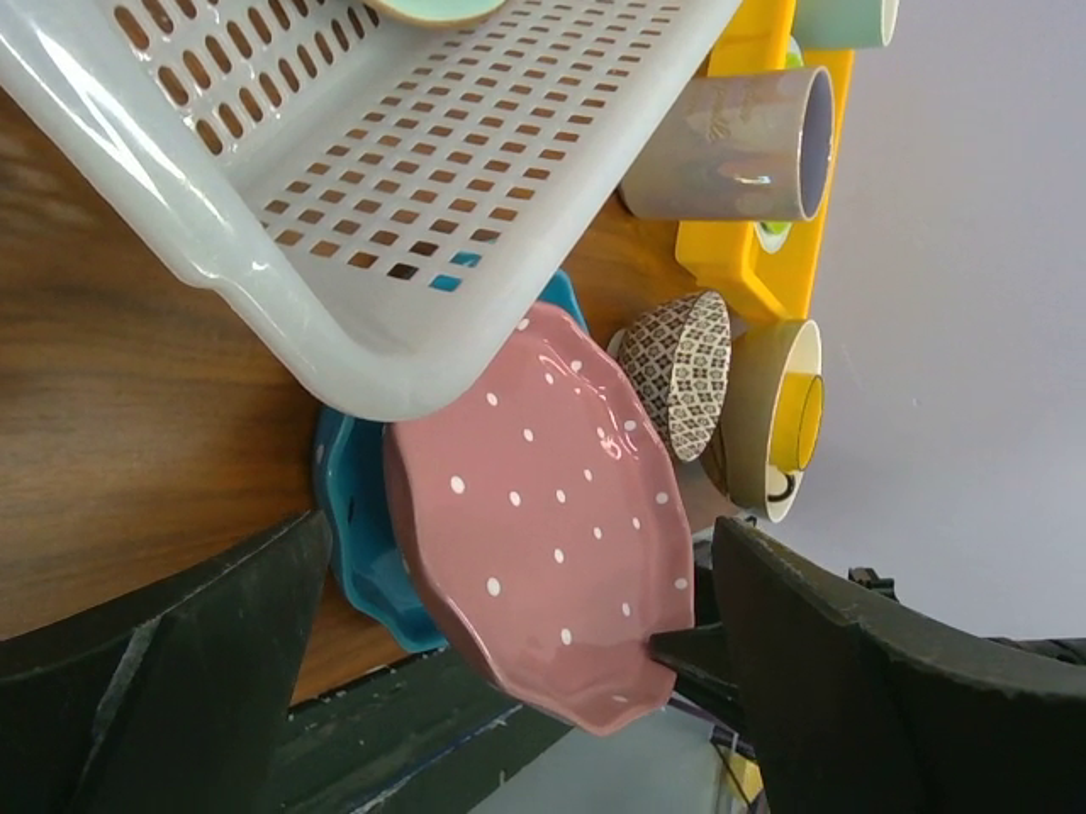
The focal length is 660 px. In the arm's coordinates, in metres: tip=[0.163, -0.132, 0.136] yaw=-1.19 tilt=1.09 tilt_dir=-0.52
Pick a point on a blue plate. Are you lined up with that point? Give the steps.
Blue plate: pixel (348, 470)
Going straight down, the gripper lands at: (195, 428)
Offset right in the picture ≈ 0.051 m
Offset up in the picture ≈ -0.028 m
Picture right, in the arm's axes = (cos(yaw), sin(yaw)) = (cos(-1.19), sin(-1.19)) = (0.372, -0.928)
Picture up, in the arm's axes = (-sin(yaw), cos(yaw)) = (0.928, 0.372)
Move = offset right × picture right + offset up × picture up = 0.051 × (0.372, -0.928) + (-0.028) × (0.928, 0.372) = (-0.007, -0.058) m
New position = tip + move = (0.163, -0.132) + (-0.007, -0.058) = (0.156, -0.190) m
Distance to move = √((-0.007)² + (-0.058)²) = 0.058 m
Lined up (within 0.02 m)? 0.058 ≥ 0.02, so no
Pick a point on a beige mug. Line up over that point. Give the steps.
Beige mug: pixel (740, 151)
Going straight down, the gripper lands at: (195, 428)
Offset right in the picture ≈ 0.279 m
Offset up in the picture ≈ 0.109 m
Picture right, in the arm's axes = (cos(yaw), sin(yaw)) = (cos(-1.19), sin(-1.19)) = (0.372, -0.928)
Picture up, in the arm's axes = (-sin(yaw), cos(yaw)) = (0.928, 0.372)
Move = offset right × picture right + offset up × picture up = 0.279 × (0.372, -0.928) + 0.109 × (0.928, 0.372) = (0.205, -0.218) m
New position = tip + move = (0.163, -0.132) + (0.205, -0.218) = (0.368, -0.350) m
Distance to move = √(0.205² + (-0.218)²) = 0.299 m
Lined up already (within 0.02 m)? 0.299 ≥ 0.02, so no
